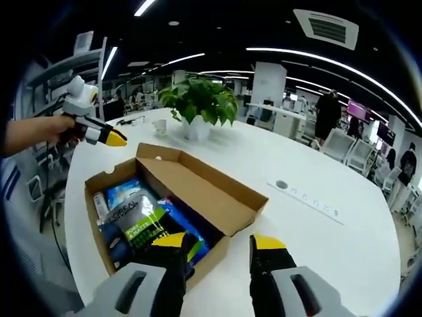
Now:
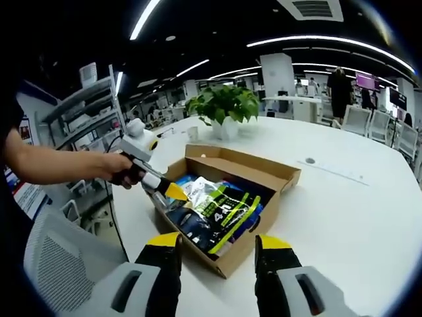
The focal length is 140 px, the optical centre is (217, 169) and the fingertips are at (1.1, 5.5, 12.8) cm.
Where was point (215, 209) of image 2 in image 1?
[146, 240]
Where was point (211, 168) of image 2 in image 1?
[157, 179]
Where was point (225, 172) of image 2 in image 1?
[170, 191]
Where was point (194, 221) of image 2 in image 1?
[122, 249]
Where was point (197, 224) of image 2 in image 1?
[125, 254]
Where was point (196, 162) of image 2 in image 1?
[144, 167]
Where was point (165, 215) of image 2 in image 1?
[97, 228]
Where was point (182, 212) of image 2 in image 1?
[113, 232]
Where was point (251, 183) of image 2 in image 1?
[197, 215]
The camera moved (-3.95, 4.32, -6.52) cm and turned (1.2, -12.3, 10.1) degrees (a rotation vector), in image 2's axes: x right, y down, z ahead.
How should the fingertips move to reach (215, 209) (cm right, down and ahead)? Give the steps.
Same point in image 1: (146, 240)
Lens distortion: too large to triangulate
Depth by eye ≈ 22.9 cm
Right of the camera ≈ -0.4 cm
Down from the camera ≈ 6.7 cm
Offset = (right, down, depth) - fingertips = (-0.4, 6.7, 22.9) - (1.1, 5.5, 12.8) = (-1.5, 1.2, 10.1) cm
Would the fingertips close on that exact spot? no
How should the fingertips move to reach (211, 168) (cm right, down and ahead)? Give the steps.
Same point in image 1: (157, 179)
Lens distortion: too large to triangulate
Depth by eye ≈ 33.4 cm
Right of the camera = (x - centre x) × depth / focal length = (211 - 217) × 33.4 / 140 = -1.4 cm
Down from the camera = (y - centre y) × depth / focal length = (168 - 169) × 33.4 / 140 = -0.2 cm
Offset = (right, down, depth) - fingertips = (-1.4, -0.2, 33.4) - (1.1, 5.5, 12.8) = (-2.5, -5.7, 20.6) cm
Would the fingertips close on that exact spot? no
